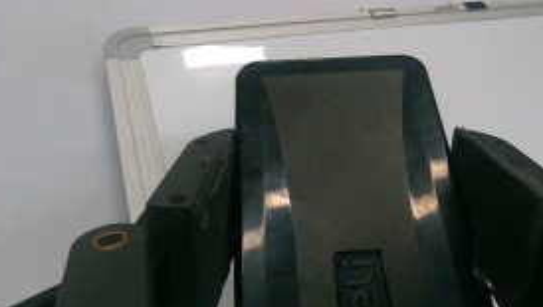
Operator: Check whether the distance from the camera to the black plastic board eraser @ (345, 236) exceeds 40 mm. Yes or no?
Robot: yes
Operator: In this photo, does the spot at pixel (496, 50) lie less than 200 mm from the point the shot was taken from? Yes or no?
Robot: no
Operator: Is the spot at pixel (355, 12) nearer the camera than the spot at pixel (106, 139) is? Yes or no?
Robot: no
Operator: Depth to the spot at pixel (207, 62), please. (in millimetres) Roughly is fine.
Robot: 235 mm
